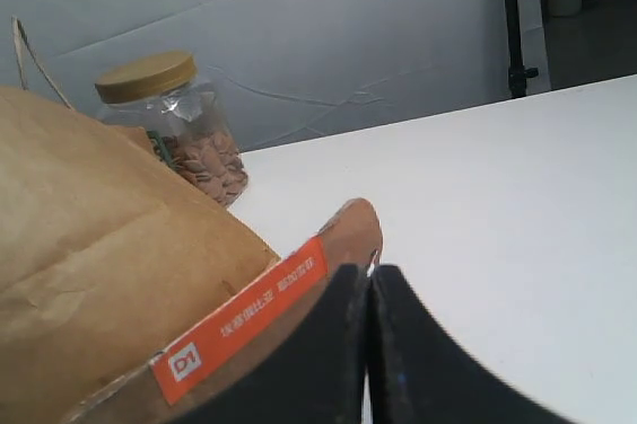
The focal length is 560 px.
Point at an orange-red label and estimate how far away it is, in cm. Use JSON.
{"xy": [243, 319], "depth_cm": 18.3}
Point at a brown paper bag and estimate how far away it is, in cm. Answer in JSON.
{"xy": [92, 223], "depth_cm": 29.4}
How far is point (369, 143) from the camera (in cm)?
66.9
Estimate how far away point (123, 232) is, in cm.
30.4
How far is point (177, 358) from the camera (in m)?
0.168
